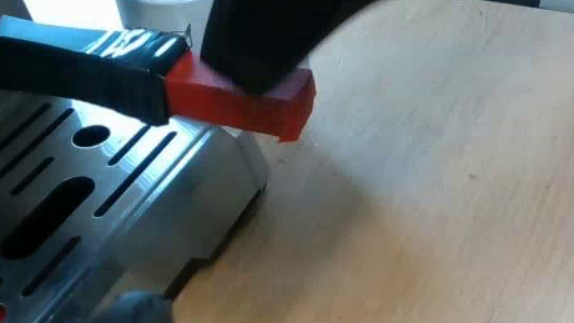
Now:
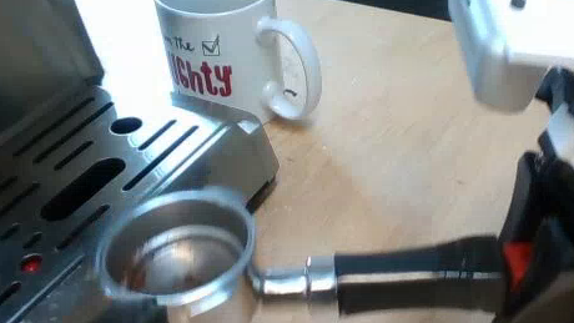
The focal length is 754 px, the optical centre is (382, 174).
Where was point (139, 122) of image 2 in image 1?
[106, 131]
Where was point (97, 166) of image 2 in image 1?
[62, 188]
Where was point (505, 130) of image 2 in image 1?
[515, 113]
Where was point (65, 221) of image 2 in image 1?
[29, 259]
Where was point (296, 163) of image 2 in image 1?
[286, 165]
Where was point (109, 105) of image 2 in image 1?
[68, 111]
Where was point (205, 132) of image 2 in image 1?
[185, 139]
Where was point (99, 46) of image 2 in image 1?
hidden
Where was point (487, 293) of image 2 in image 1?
moved
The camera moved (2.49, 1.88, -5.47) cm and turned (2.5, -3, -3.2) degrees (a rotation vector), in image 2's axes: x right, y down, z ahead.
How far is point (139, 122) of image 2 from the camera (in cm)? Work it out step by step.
Match in image 1: (106, 131)
Lens distortion: small
With the camera's turn undone = (106, 131) rotated by (-2.5, 3, 3.2) degrees = (152, 150)
Shift in y = 150 − 122 = 28 px
Pixels from centre = 150 − 174 = -24 px
Depth = (focal length × move down − pixels from centre × move ahead) ÷ shift = (754 × 1.88 − (-24) × (-5.47)) ÷ 28 = (1417.52 − 131.28) ÷ 28 = 1286.24 ÷ 28 = 45.9 cm
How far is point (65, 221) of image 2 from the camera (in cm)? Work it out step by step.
Match in image 1: (29, 259)
Lens distortion: small
With the camera's turn undone = (29, 259) rotated by (-2.5, 3, 3.2) degrees = (69, 272)
Shift in y = 272 − 221 = 51 px
Pixels from centre = 272 − 174 = 98 px
Depth = (focal length × move down − pixels from centre × move ahead) ÷ shift = (754 × 1.88 − 98 × (-5.47)) ÷ 51 = (1417.52 − (-536.06)) ÷ 51 = 1953.58 ÷ 51 = 38.3 cm
